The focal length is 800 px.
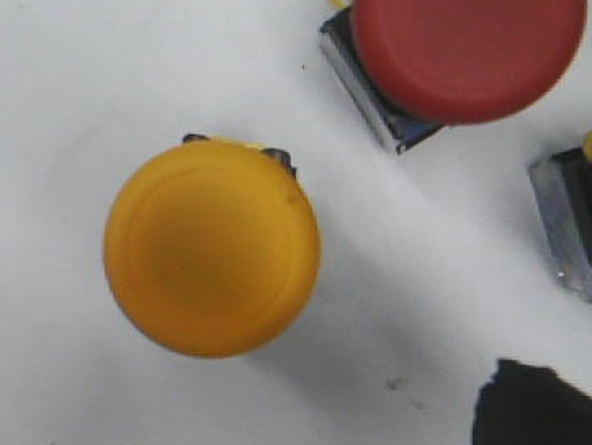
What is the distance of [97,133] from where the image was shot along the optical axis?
210 millimetres

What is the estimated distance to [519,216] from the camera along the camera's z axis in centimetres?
21.5

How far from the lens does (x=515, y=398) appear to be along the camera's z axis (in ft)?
0.341

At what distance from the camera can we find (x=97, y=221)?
0.211 meters

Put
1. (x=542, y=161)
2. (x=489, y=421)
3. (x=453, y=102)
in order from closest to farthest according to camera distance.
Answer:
(x=489, y=421)
(x=453, y=102)
(x=542, y=161)

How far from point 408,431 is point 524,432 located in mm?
119

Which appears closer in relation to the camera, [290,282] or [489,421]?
[489,421]

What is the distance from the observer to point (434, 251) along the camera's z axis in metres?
0.215

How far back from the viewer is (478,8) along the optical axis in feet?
0.452

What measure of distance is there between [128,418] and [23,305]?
0.042m

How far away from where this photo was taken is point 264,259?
0.452 ft

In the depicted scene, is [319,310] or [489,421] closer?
[489,421]

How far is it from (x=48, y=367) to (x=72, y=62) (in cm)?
8.2

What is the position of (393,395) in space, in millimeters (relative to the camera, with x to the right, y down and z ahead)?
(26, 46, 216)

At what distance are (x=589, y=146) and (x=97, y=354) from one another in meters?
0.131

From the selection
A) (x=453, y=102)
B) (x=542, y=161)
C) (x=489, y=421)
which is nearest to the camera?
(x=489, y=421)

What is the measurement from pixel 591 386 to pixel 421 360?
44 millimetres

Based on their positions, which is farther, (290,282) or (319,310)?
(319,310)

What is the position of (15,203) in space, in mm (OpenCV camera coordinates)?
(-75, -5, 210)

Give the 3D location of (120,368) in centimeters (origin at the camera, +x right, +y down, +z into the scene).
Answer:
(-4.8, 4.0, 21.3)

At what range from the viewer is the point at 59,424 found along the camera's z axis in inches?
8.40

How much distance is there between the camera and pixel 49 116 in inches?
8.27

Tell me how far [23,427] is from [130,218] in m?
0.105
